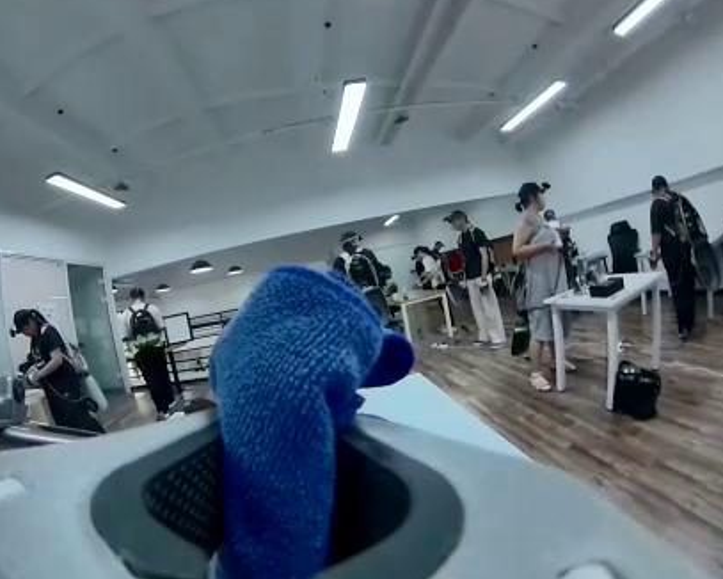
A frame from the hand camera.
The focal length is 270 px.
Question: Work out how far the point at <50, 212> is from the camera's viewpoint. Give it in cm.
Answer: 208.4

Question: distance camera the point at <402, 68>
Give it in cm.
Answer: 283.1

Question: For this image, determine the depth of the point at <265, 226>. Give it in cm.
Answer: 403.3

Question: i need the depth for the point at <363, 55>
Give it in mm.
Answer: 2514

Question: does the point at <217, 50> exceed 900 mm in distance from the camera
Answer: yes

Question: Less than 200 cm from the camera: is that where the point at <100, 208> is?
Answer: no

